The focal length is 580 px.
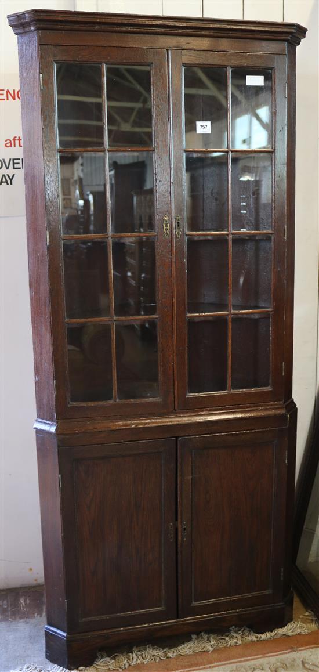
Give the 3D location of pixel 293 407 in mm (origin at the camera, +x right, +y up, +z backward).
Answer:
(457, -243, -1996)

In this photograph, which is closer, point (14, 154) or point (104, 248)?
point (104, 248)

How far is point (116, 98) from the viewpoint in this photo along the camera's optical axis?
1.71 m

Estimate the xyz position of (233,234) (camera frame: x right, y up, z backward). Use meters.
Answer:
(0.23, 0.32, -1.85)

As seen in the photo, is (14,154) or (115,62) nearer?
(115,62)

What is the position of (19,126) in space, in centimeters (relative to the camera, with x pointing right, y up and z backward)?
(-51, 76, -212)

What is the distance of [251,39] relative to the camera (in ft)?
5.77

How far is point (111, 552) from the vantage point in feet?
6.25

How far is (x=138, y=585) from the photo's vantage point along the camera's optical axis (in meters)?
1.94

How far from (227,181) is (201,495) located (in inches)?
40.2

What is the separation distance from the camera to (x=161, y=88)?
5.63ft

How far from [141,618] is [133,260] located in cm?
119

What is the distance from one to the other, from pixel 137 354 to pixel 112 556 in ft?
2.19

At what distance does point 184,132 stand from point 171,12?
2.12 ft

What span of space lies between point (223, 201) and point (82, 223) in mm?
454

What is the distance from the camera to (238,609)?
2.03 m

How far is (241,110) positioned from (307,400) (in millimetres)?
1213

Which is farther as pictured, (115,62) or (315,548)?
(315,548)

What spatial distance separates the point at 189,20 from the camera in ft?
5.54

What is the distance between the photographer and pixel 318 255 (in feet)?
7.72

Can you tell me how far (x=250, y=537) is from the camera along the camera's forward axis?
6.56 ft
